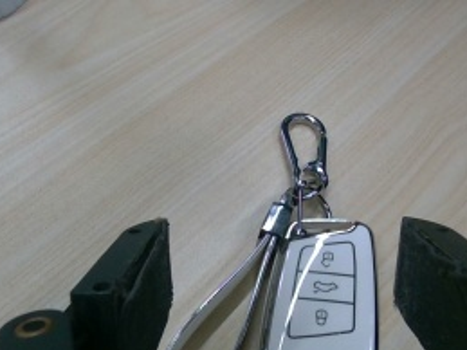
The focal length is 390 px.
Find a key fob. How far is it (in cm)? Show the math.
Pixel: (320, 332)
Edge pixels: (265, 310), (375, 310)
Size in the image = 375 - 265 = 110 px
Real size ≈ 3.8 cm
Depth = focal length * real size / size in the image = 390 * 3.8 / 110 = 13.5 cm
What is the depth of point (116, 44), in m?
0.210
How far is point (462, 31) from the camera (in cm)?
23.3
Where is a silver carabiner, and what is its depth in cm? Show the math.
Pixel: (311, 175)
Edge pixels: (287, 156), (325, 156)
Size in the image = 325 - 287 = 38 px
Real size ≈ 1.7 cm
Depth = focal length * real size / size in the image = 390 * 1.7 / 38 = 17.4 cm
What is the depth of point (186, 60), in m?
0.207
